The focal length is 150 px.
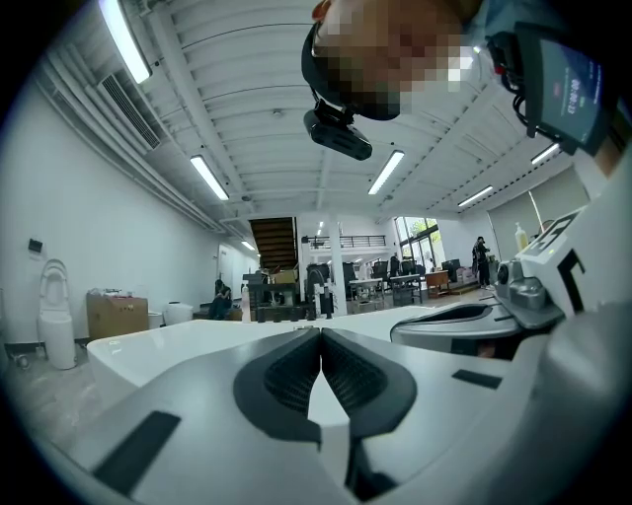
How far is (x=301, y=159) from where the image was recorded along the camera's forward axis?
2389mm

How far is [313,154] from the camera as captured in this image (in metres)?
2.301

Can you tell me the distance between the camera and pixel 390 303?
12.903ft

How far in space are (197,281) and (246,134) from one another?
3.624 m

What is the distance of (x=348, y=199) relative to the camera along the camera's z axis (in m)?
3.853

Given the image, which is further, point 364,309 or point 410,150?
point 364,309

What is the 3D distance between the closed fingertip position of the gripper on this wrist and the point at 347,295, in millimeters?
3882

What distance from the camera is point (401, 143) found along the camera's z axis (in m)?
2.010

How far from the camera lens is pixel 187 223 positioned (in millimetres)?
2984

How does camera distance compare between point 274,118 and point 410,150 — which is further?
point 410,150

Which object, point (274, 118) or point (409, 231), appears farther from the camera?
point (409, 231)

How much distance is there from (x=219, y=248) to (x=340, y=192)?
412.6 centimetres

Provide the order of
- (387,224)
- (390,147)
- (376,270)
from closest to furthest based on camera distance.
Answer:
1. (390,147)
2. (376,270)
3. (387,224)

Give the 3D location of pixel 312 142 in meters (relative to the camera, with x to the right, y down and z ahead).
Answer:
(-0.101, -1.781, 2.054)

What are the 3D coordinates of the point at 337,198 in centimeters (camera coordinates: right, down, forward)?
(48.5, -146.3, 378.9)

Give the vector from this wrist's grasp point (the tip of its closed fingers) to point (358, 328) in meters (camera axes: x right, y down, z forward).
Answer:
(0.202, 0.342, 0.612)

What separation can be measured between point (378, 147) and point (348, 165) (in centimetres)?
66.2

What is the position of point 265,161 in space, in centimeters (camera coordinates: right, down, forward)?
(-95.6, -165.5, 232.5)

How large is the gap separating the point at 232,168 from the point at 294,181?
1277mm

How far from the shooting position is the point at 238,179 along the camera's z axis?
101.39 inches

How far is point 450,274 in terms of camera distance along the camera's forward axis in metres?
4.582

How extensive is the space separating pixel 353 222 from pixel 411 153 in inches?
148.85

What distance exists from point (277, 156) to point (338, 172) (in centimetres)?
121.1

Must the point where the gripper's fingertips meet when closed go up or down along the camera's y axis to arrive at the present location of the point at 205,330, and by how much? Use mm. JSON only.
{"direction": "down", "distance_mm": 410}

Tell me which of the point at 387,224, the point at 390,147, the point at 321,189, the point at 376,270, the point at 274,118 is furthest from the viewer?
the point at 387,224

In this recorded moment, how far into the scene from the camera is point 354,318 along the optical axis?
834mm

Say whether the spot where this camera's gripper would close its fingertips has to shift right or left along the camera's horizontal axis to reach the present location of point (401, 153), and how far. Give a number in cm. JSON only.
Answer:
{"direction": "right", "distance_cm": 127.1}
